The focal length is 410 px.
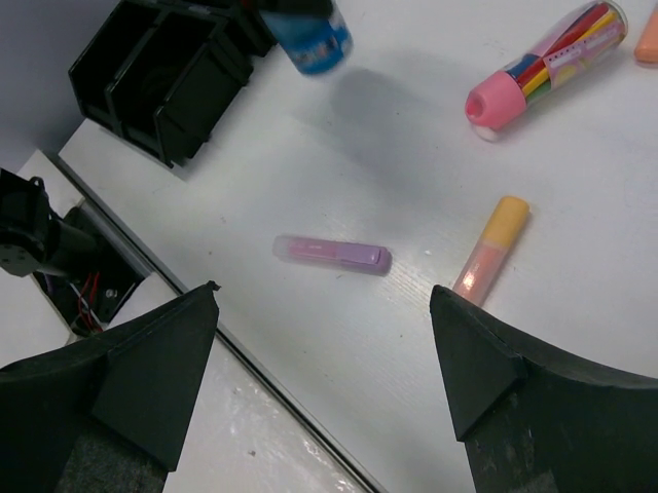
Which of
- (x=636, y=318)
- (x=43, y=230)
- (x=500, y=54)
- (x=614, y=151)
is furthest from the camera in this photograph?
(x=43, y=230)

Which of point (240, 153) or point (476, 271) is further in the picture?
point (240, 153)

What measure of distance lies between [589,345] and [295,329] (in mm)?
235

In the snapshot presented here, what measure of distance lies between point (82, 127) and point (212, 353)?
48.8 cm

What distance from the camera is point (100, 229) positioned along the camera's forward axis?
0.527 meters

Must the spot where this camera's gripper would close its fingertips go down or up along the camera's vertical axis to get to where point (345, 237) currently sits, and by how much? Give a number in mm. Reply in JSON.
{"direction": "up", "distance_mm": 25}

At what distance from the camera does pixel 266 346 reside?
38.0 centimetres

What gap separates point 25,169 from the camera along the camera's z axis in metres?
0.656

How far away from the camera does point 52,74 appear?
630mm

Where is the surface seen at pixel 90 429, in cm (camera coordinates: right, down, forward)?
(-4.6, 3.5, 7.5)

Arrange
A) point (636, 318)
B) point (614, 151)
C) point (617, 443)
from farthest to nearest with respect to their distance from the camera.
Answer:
point (614, 151), point (636, 318), point (617, 443)

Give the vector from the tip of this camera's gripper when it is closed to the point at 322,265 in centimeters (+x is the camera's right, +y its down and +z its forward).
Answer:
(-0.9, 0.2, 23.7)

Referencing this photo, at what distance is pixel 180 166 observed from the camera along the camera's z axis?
20.46 inches

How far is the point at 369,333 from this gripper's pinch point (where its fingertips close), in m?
0.207

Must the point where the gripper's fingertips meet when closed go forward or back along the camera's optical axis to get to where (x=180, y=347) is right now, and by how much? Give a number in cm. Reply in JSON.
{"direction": "back", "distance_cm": 3.3}

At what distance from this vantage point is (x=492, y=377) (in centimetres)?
8.9

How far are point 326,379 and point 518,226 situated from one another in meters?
0.202

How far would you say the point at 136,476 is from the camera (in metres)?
0.091

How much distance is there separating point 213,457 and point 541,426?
0.362 metres

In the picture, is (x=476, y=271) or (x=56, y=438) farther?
(x=476, y=271)

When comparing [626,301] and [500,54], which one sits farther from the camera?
[500,54]

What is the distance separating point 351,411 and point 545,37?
351 mm

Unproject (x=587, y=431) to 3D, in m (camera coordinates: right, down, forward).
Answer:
(0.035, 0.026, 0.056)

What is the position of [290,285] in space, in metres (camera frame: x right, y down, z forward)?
(-0.046, 0.040, 0.393)

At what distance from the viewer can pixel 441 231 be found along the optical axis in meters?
0.351

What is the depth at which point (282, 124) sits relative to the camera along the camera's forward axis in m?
0.473

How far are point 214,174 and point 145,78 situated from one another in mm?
171
